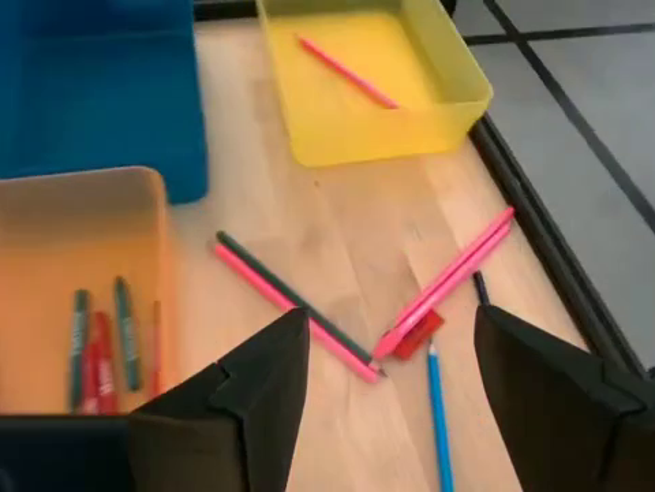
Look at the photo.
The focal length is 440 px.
Prompt: If a depth image from this camera shows near things brighter, would the pink pencil at pixel (347,71) appear brighter than the blue pencil at pixel (437,402)?
Response: no

Prompt: Should a planner that only sees the right half of the picture be able to grasp the blue pencil at pixel (437,402)?
Response: yes

Prompt: When rendering a z-buffer whose values increase with distance from the camera, which has the larger value, the small red eraser at pixel (414,330) or the pink pencil at pixel (347,71)?
Response: the pink pencil

